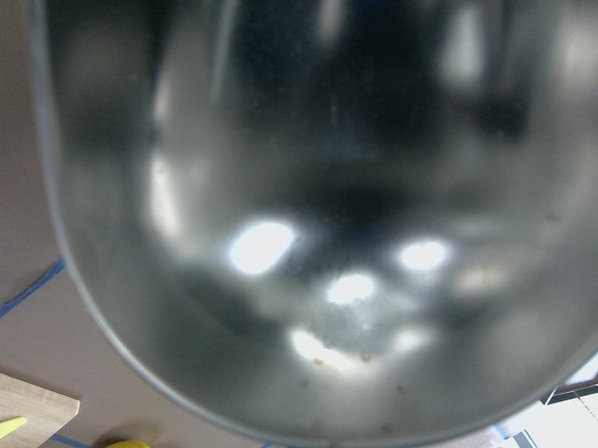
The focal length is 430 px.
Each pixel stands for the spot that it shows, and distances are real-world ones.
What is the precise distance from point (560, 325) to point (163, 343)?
0.137 meters

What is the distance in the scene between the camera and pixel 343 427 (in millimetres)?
141

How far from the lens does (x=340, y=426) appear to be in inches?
5.55

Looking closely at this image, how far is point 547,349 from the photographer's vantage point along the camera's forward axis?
0.148 meters

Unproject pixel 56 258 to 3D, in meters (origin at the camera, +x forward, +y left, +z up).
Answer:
(0.368, 0.208, -0.030)

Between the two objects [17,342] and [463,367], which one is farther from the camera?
[17,342]

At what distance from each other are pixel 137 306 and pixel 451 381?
113mm

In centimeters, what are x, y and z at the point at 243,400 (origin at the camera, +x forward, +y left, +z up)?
(14.2, 1.9, -5.9)

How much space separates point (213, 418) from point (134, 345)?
0.035 meters

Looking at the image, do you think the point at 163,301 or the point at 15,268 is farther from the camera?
the point at 15,268

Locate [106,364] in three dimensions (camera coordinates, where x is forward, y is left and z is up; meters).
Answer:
(0.455, 0.204, -0.150)

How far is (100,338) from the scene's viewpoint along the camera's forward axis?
1.418 ft

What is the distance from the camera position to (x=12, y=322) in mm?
395

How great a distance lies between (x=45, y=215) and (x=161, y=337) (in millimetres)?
253

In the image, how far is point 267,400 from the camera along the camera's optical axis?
0.144 m

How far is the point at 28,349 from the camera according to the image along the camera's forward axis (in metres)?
0.418

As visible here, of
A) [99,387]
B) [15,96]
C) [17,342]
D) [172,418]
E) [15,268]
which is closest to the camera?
[15,96]

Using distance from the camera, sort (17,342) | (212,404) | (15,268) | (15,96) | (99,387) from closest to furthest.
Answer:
(212,404) < (15,96) < (15,268) < (17,342) < (99,387)

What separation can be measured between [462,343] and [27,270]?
14.13 inches

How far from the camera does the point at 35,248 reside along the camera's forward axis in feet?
1.175

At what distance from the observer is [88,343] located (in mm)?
432

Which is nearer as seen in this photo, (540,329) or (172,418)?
(540,329)

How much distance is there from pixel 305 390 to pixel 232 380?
2.5 centimetres
